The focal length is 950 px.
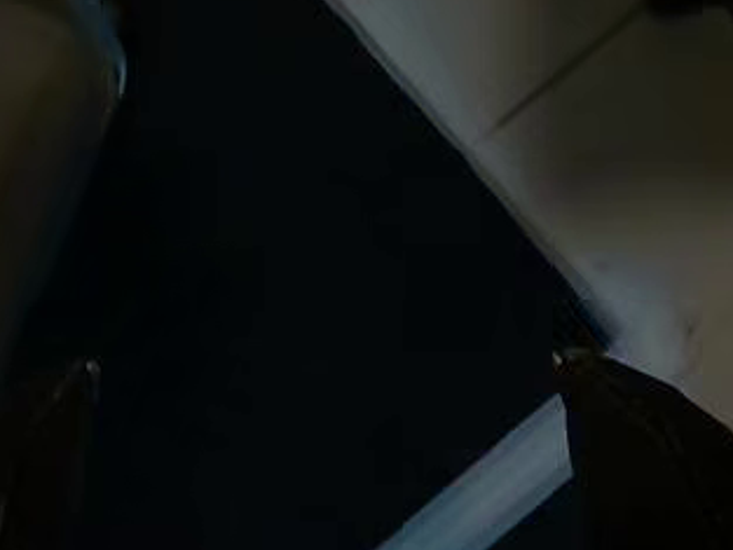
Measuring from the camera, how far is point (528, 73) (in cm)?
73.6

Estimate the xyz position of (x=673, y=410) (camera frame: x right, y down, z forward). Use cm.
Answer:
(2.9, 1.3, 9.5)

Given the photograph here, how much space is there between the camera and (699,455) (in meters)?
0.09

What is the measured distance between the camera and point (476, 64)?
0.73 m

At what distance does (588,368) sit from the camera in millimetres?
106

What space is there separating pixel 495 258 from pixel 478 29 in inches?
6.92

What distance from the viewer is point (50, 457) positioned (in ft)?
0.28

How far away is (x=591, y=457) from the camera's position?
102mm

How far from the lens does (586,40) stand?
0.74 meters

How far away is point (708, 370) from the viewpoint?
32.35 inches

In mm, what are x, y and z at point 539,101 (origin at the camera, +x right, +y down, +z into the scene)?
(131, -133, 742)

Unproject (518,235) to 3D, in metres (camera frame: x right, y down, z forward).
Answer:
(0.117, -0.032, 0.757)

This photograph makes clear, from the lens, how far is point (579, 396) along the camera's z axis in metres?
0.11
